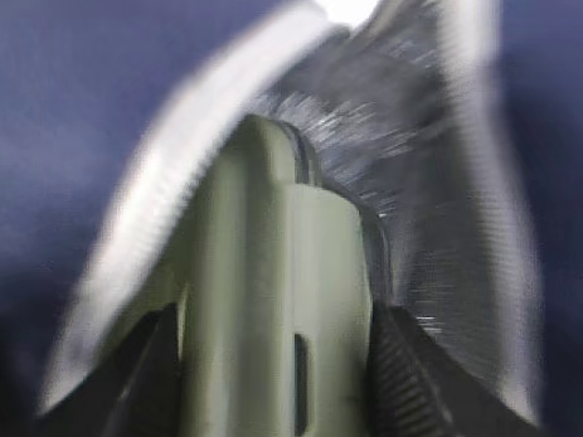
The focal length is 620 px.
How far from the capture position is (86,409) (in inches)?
3.19

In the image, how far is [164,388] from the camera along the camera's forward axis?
10.2 cm

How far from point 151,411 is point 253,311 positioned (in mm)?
23

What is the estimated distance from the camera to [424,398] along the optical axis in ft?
0.282

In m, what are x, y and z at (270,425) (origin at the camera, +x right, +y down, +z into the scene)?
(-0.003, 0.033, 0.098)

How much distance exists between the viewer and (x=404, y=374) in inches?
3.72

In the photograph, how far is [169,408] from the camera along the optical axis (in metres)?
0.106

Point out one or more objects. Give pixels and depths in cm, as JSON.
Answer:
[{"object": "lunch box", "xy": [275, 365], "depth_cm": 10.0}]

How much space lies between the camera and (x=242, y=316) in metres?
0.105

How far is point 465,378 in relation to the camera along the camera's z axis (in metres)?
0.091

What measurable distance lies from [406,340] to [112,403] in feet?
0.152

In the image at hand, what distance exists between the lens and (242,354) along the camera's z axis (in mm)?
103

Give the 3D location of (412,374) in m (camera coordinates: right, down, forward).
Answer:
(0.018, 0.023, 0.092)
